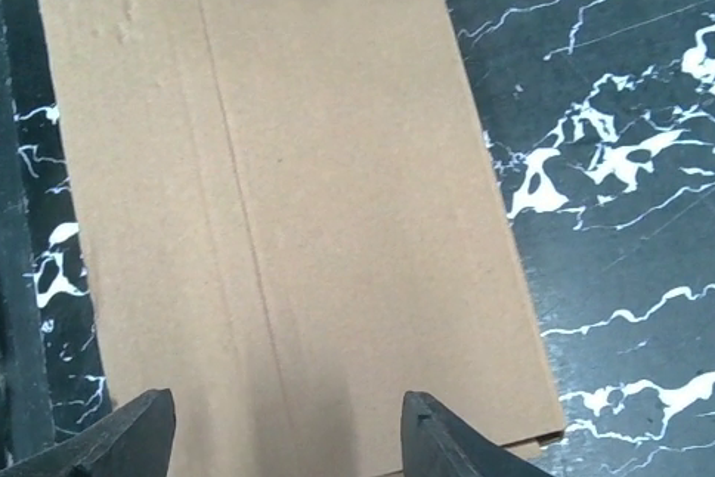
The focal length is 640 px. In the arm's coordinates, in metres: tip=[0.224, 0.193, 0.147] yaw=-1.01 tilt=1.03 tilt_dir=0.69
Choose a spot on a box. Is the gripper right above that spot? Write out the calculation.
Box: pixel (308, 285)
Going straight down, the gripper lands at: (320, 409)
Error right in the image ≈ -0.003 m
Error up in the image ≈ 0.038 m
Image right, in the arm's axes = (cos(yaw), sin(yaw)) = (cos(-1.01), sin(-1.01)) = (0.532, -0.847)
Image up, in the arm's axes = (-sin(yaw), cos(yaw)) = (0.847, 0.532)
Move = error right × image right + error up × image up = -0.003 × (0.532, -0.847) + 0.038 × (0.847, 0.532) = (0.031, 0.023) m
Target = tip + move = (0.224, 0.193) + (0.031, 0.023) = (0.255, 0.216) m
Distance to move = √(0.031² + 0.023²) = 0.039 m
Lined up (within 0.02 m)? 0.039 ≥ 0.02, so no
